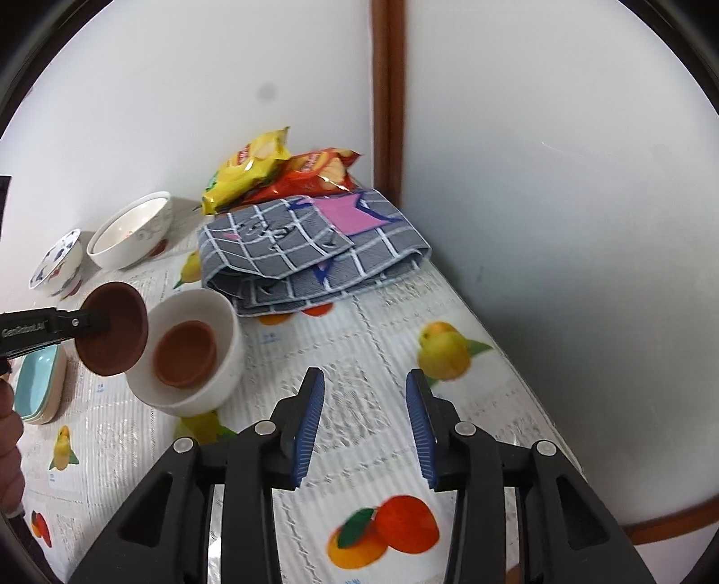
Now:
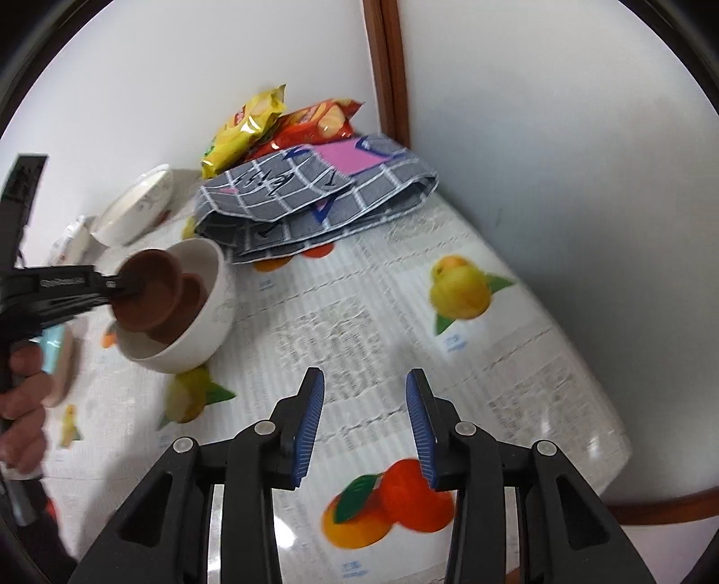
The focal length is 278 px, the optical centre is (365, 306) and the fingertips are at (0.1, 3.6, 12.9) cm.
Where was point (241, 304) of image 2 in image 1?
[247, 355]
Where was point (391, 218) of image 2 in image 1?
[385, 283]
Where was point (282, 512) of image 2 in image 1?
[292, 539]
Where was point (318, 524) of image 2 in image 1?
[323, 549]
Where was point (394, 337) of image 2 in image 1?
[387, 395]
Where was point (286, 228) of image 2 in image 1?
[289, 285]
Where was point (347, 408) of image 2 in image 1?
[347, 454]
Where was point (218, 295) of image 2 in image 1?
[227, 346]
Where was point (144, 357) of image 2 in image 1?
[153, 399]
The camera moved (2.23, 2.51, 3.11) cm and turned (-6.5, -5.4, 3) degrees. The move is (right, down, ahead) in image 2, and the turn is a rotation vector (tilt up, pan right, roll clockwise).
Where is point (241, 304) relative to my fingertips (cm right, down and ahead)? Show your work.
In image 1: (247, 355)
Lens distortion: small
Without the rotation = (247, 355) rotated by (6.5, 5.4, -3) degrees = (280, 327)
Shift in x = 280 - 241 = 39 px
Pixels from centre = 280 - 365 = -85 px
Depth = (focal length * move right - pixels from centre * move ahead) / shift = (278 * 2.23 - (-85) * 3.11) / 39 = (619.94 - (-264.35)) / 39 = 884.29 / 39 = 22.7 cm
Right of the camera: about -10.9 cm
Down from the camera: about -0.2 cm
Offset = (right, down, depth) - fingertips = (-10.9, -0.2, 22.7) - (0.1, 3.6, 12.9) = (-11.0, -3.8, 9.8) cm
If I closed now, would that point be between the fingertips? no
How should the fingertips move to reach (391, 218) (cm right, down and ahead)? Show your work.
In image 1: (385, 283)
Lens distortion: too large to triangulate
Estimated depth: about 26.0 cm
Right of the camera: about 2.5 cm
Down from the camera: about -8.6 cm
Offset = (right, down, depth) - fingertips = (2.5, -8.6, 26.0) - (0.1, 3.6, 12.9) = (2.4, -12.2, 13.1) cm
If I closed now, would that point be between the fingertips? no
